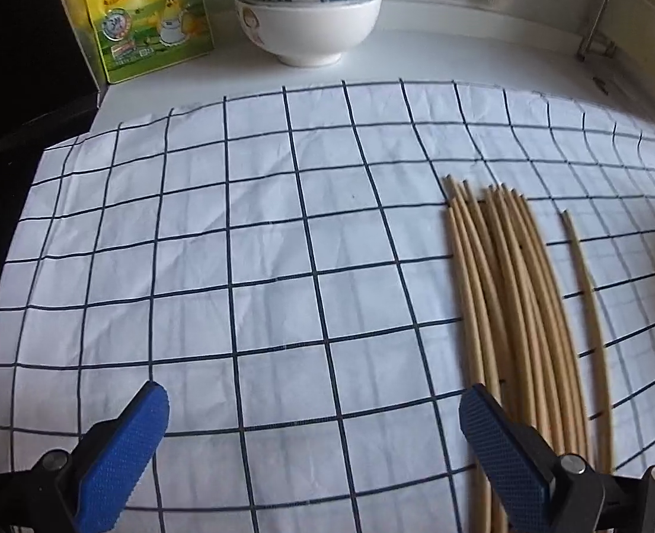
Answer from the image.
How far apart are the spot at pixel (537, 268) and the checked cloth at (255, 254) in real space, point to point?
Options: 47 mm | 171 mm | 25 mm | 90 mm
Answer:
171 mm
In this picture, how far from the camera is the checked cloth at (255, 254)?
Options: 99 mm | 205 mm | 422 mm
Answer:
205 mm
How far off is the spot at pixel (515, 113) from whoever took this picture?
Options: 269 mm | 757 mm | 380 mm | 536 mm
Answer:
269 mm
